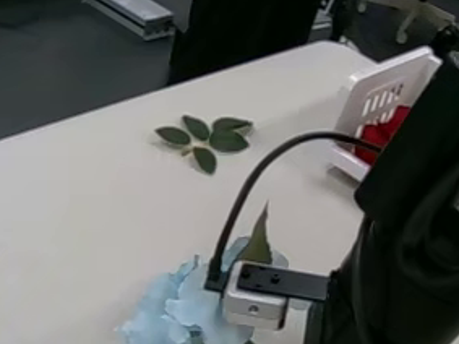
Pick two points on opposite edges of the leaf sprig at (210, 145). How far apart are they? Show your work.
Actual span ≈ 10.9 cm
Opposite edges: (164, 143), (248, 147)
Apparent span = √((248 - 164)² + (147 - 143)²) = 84 px
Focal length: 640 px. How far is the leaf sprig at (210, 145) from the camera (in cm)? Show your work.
Distance = focal length · actual span / apparent span = 640 · 10.9 / 84 = 83.0 cm
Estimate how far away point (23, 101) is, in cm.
212.9
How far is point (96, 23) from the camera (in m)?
2.715
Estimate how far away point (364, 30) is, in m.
3.583
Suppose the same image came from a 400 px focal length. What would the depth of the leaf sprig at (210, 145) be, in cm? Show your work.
Distance = focal length · actual span / apparent span = 400 · 10.9 / 84 = 51.9 cm
